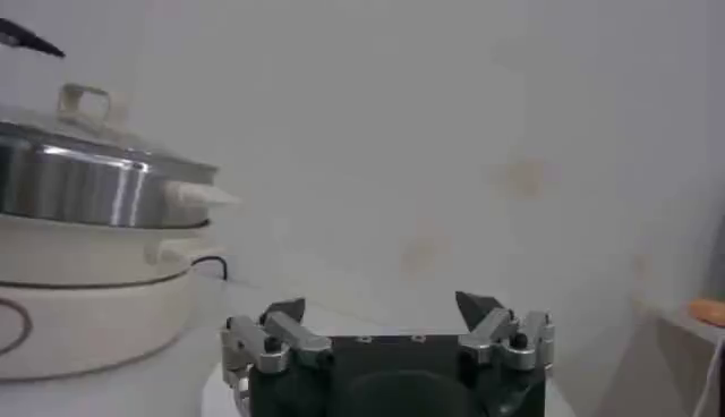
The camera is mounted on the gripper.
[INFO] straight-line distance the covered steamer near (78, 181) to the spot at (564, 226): 661 millimetres.
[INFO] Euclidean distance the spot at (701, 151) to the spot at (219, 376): 757 millimetres.
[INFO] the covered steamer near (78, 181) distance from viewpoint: 315 millimetres.
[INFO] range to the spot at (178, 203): 378 millimetres.
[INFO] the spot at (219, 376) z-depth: 355 millimetres.
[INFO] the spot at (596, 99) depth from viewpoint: 606 millimetres.
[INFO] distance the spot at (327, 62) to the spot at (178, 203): 433 millimetres.
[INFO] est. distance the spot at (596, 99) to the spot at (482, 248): 310 millimetres.
